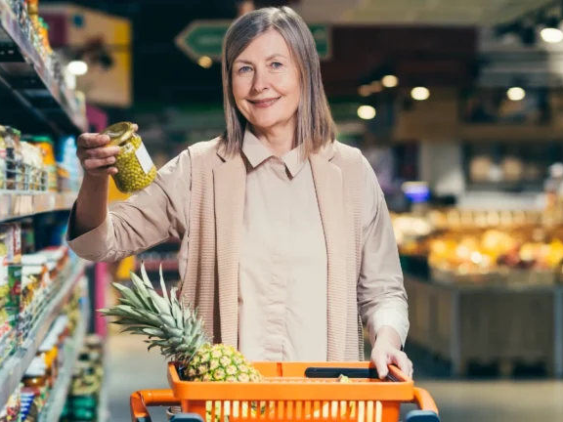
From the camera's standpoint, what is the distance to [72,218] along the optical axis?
2.09 meters

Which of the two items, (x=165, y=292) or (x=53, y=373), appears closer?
(x=165, y=292)

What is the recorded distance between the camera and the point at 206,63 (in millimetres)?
11515

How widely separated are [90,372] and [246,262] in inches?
130

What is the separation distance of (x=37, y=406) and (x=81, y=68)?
26.2 ft

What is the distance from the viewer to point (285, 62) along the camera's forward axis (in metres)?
2.25

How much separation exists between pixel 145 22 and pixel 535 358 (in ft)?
26.1

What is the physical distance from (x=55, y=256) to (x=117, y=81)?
971 centimetres

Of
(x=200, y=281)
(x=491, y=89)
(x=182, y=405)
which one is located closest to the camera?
(x=182, y=405)

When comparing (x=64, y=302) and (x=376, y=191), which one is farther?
(x=64, y=302)

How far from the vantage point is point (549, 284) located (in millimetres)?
8668

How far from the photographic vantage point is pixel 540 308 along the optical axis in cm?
859

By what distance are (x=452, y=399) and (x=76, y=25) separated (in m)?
7.46

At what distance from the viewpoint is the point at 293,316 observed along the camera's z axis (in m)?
2.30

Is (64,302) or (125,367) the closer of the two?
(64,302)

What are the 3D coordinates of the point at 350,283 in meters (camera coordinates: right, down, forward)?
(0.17, 0.18, 2.36)

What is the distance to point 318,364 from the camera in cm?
197

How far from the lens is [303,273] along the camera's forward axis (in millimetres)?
2296

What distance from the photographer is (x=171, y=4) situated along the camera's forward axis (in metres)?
13.8

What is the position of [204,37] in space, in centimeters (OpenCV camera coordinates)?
(-67, -151, 839)

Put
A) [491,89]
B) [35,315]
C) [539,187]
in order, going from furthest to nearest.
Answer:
[539,187], [491,89], [35,315]

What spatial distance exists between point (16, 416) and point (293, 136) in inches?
46.3

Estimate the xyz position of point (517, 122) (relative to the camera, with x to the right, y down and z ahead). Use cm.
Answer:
(357, -134, 1473)
